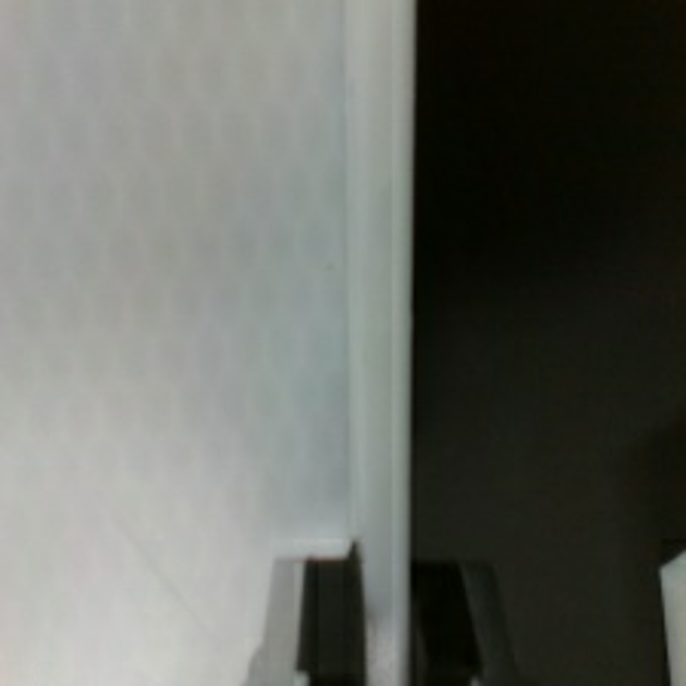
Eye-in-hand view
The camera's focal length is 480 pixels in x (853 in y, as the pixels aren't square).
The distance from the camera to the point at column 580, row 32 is 0.094 m.
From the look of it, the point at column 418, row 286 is 0.099 m from the camera.
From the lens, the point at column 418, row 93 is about 0.093 m away.
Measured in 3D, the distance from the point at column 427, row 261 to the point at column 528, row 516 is 0.041 m.
